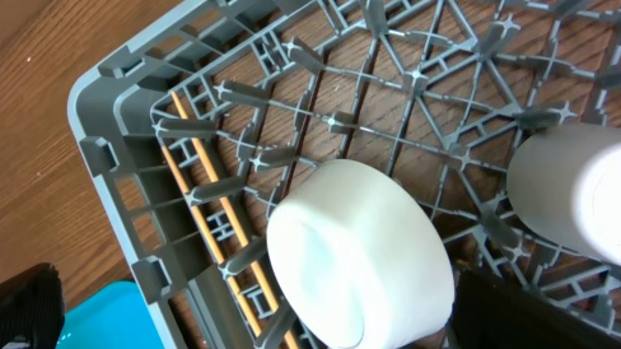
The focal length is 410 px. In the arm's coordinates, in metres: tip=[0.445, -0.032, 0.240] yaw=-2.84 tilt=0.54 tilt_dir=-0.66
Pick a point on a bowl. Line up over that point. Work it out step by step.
Bowl: pixel (364, 252)
Going straight down, the gripper lands at: (338, 203)
Offset right in the image ~ 0.014 m
Offset up in the image ~ -0.022 m
Image right, in the arm's axes = (cos(yaw), sin(yaw)) = (cos(-2.84), sin(-2.84)) = (-0.955, -0.297)
Image up, in the arm's axes = (-sin(yaw), cos(yaw)) = (0.297, -0.955)
Move = offset right * image right + offset up * image up = 0.014 * (-0.955, -0.297) + (-0.022) * (0.297, -0.955) = (-0.020, 0.017) m
New position = tip + move = (0.445, -0.032) + (-0.020, 0.017) = (0.425, -0.015) m
Length of the move = sqrt((-0.020)**2 + 0.017**2) = 0.026 m
Lined up before the move (within 0.02 m)? 0.026 >= 0.02, so no
